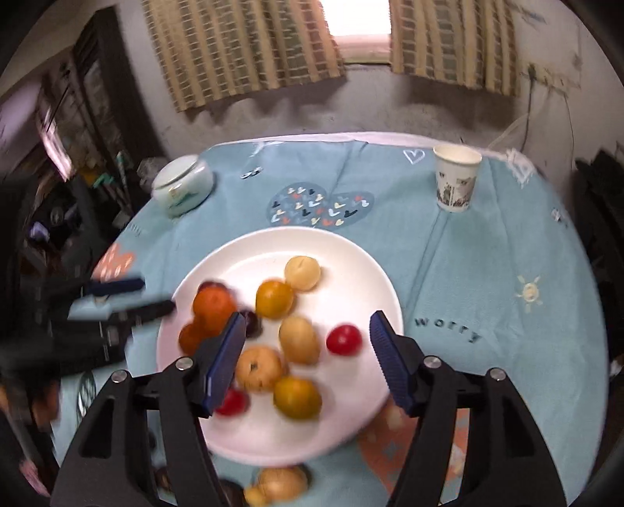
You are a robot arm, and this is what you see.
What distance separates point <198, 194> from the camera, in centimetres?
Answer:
41.9 cm
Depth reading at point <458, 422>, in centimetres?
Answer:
13.9 cm
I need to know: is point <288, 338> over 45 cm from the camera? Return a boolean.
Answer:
false
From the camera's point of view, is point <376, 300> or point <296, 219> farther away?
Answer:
point <296, 219>
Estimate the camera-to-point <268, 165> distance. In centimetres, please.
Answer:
47.0 cm
